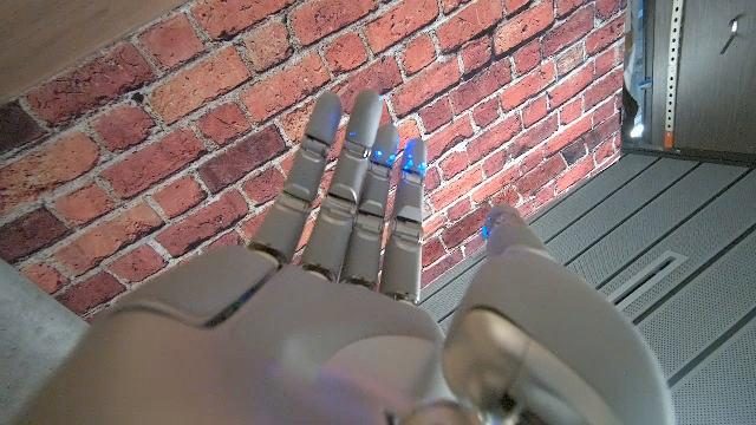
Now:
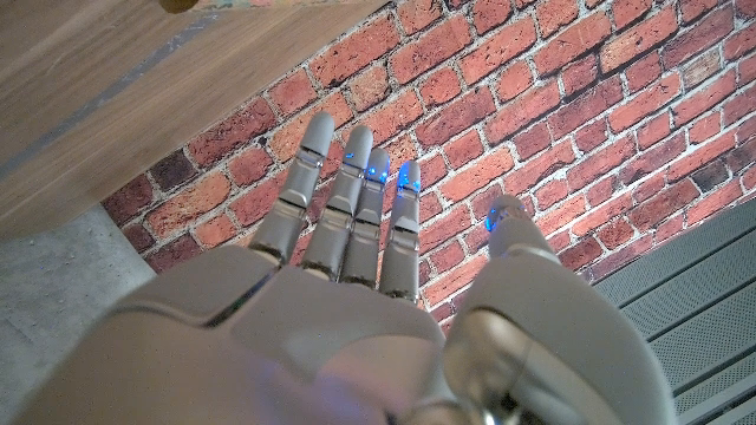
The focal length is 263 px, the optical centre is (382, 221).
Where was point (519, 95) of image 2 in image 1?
[423, 68]
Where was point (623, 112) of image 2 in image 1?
[511, 93]
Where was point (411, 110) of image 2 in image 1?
[316, 74]
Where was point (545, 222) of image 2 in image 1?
[449, 191]
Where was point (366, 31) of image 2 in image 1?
out of view
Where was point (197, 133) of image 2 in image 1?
[39, 82]
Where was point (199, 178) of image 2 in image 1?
[50, 140]
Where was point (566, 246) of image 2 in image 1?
[467, 212]
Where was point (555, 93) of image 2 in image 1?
[456, 70]
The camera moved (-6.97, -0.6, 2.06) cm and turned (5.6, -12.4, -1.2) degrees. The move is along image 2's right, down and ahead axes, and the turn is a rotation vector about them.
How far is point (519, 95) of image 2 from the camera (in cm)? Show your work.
In image 1: (423, 68)
Lens distortion: small, but non-square pixels can throw off triangulation
Estimated depth ≈ 58.2 cm
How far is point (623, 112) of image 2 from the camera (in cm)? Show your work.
In image 1: (511, 93)
Lens distortion: small, but non-square pixels can throw off triangulation
Estimated depth ≈ 62.1 cm
